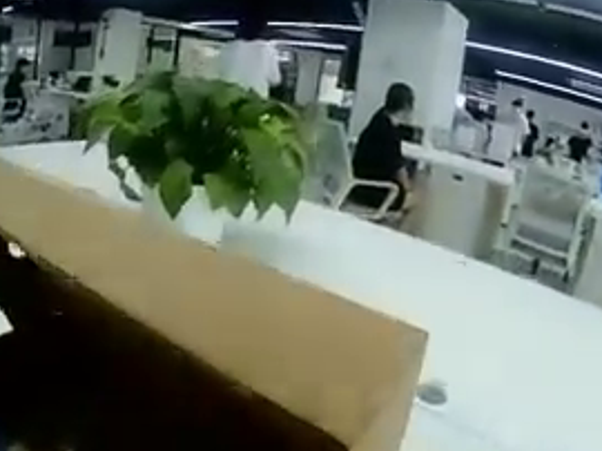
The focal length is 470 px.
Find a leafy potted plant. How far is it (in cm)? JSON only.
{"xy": [204, 150], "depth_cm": 64.8}
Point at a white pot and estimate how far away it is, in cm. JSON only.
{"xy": [199, 222], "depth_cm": 74.1}
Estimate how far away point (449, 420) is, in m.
0.446
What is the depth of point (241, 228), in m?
0.956
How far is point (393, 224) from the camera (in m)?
2.843
